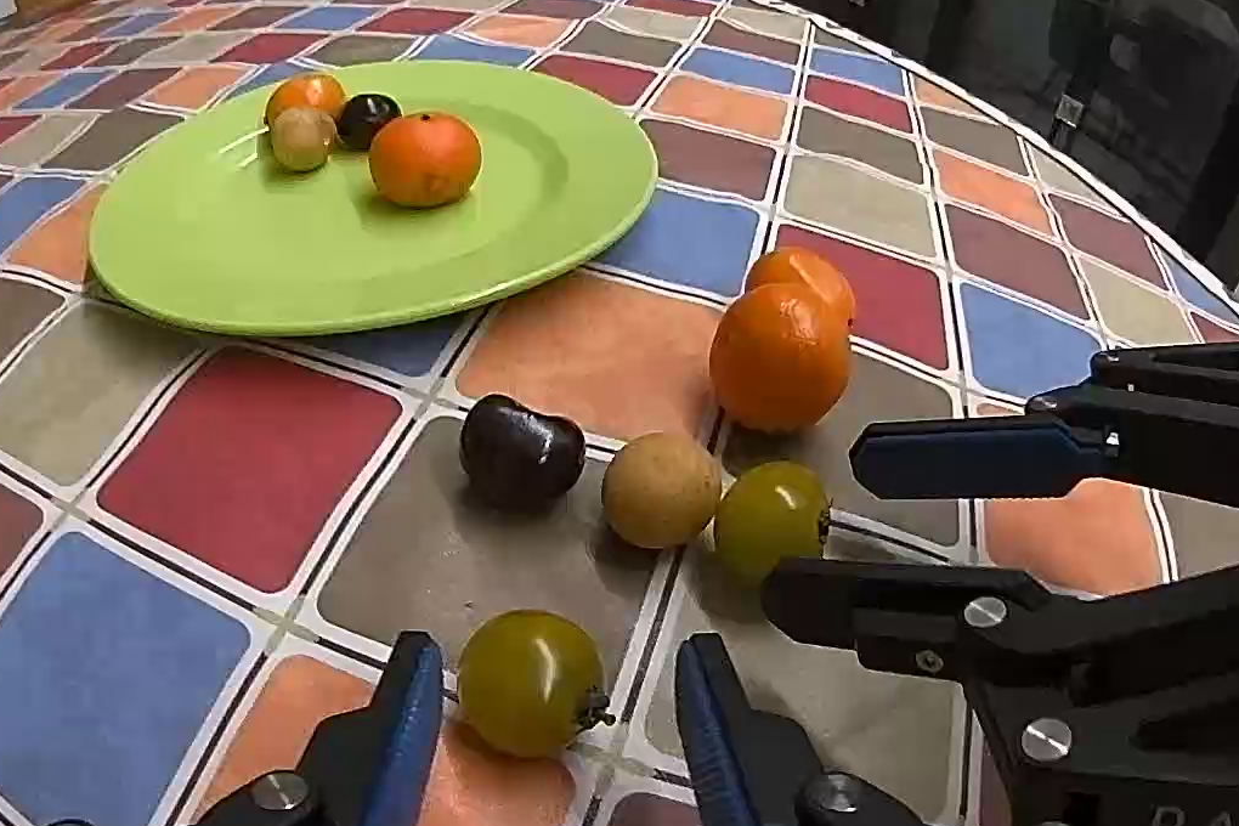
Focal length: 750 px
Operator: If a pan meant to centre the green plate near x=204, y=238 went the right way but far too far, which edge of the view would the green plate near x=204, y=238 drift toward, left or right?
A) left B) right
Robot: B)
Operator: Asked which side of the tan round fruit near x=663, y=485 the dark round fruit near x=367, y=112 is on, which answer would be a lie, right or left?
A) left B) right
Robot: B)
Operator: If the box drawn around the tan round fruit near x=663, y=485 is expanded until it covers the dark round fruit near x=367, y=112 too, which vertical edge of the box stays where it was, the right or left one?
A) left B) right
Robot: B)
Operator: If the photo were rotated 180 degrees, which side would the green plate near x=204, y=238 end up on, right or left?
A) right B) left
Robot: A)
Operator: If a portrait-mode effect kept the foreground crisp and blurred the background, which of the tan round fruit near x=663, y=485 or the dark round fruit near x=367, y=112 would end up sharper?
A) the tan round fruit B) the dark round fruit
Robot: A)
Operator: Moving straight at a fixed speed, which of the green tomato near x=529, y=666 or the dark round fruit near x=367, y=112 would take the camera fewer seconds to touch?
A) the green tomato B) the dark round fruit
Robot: A)
